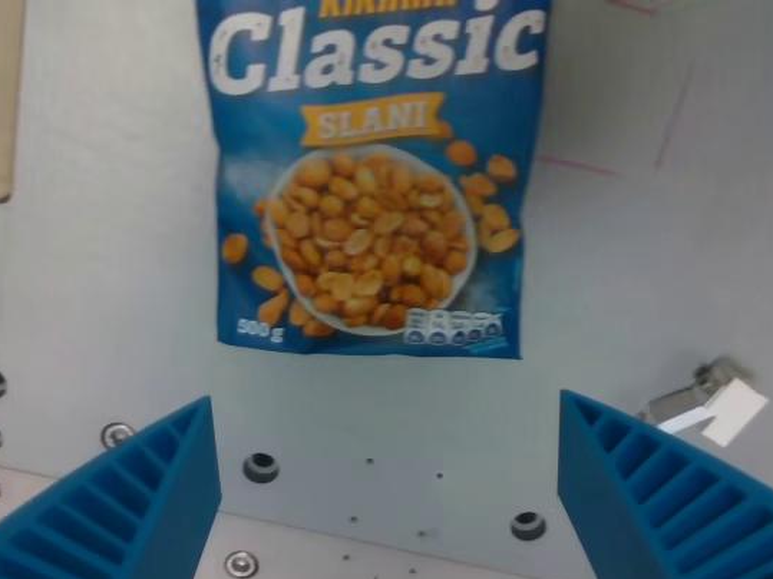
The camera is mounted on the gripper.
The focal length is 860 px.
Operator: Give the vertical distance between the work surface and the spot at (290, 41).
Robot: 3.1 cm
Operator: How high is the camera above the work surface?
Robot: 37.7 cm
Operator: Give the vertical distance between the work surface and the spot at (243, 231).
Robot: 1.6 cm
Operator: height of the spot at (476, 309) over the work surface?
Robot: 2.7 cm
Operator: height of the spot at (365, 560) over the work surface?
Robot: 0.0 cm
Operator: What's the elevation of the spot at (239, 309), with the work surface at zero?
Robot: 2.0 cm
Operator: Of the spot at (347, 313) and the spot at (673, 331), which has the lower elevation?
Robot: The spot at (673, 331)
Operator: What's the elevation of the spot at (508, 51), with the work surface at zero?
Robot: 4.3 cm
